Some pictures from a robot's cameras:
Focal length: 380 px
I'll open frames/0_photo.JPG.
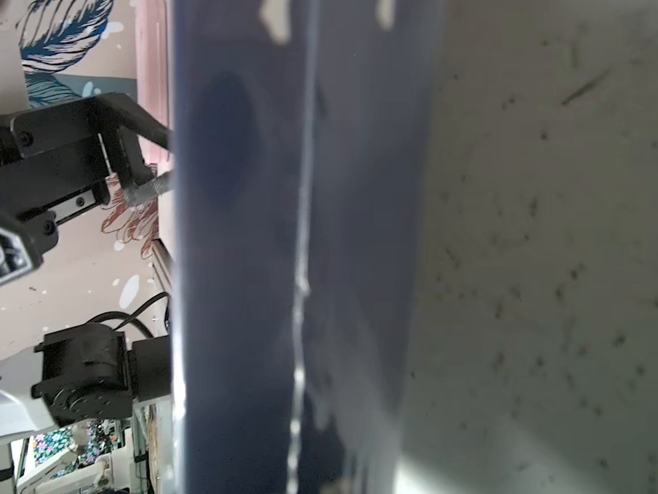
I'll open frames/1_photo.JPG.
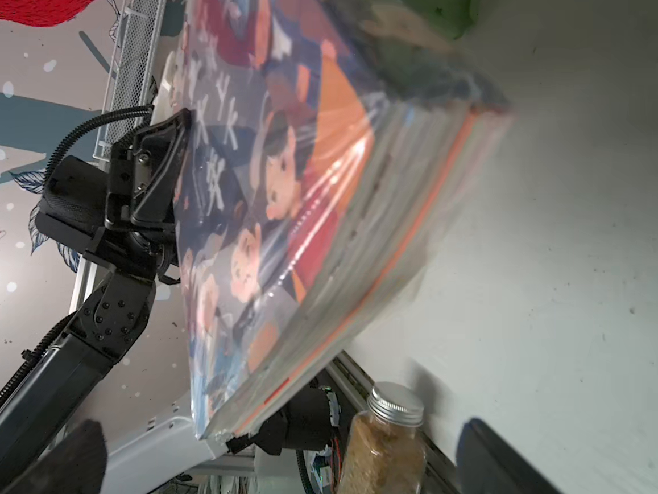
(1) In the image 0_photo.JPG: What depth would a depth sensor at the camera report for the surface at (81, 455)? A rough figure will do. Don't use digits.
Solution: One thousand one hundred sixty-three millimetres.
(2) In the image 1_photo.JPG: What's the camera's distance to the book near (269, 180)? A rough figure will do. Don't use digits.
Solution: One hundred five millimetres.
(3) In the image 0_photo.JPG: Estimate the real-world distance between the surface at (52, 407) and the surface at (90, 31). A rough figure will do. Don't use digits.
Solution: Five hundred eighteen millimetres.
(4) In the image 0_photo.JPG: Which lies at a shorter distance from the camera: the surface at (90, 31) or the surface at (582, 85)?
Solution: The surface at (582, 85).
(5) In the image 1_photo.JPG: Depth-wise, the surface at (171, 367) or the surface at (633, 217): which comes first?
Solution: The surface at (633, 217).
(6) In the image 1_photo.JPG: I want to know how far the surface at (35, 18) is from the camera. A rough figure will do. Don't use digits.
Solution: Five hundred sixty-two millimetres.
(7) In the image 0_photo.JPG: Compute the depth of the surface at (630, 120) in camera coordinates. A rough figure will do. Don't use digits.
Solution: Eighty-eight millimetres.
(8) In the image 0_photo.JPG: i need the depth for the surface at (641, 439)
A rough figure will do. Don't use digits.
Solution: Ninety-six millimetres.
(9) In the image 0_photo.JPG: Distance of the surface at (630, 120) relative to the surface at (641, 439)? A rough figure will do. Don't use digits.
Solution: Sixty-four millimetres.
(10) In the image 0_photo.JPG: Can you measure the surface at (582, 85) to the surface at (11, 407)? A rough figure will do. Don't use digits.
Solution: Four hundred fifty-seven millimetres.
